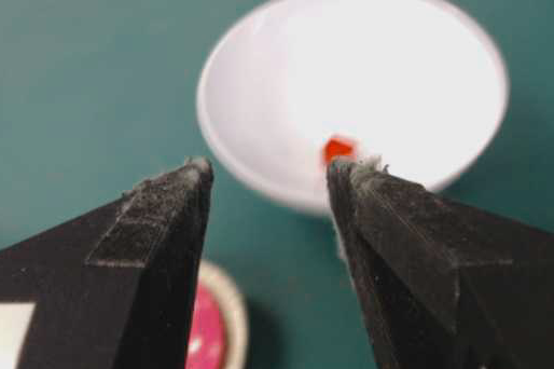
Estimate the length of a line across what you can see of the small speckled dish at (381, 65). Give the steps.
True size ≈ 16.3 cm
Edge pixels: (199, 125), (503, 61)
Size in pixels = √((503 - 199)² + (125 - 61)²) = 311 px
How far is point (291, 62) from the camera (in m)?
0.42
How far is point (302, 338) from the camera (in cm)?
34.4
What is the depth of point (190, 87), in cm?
46.8
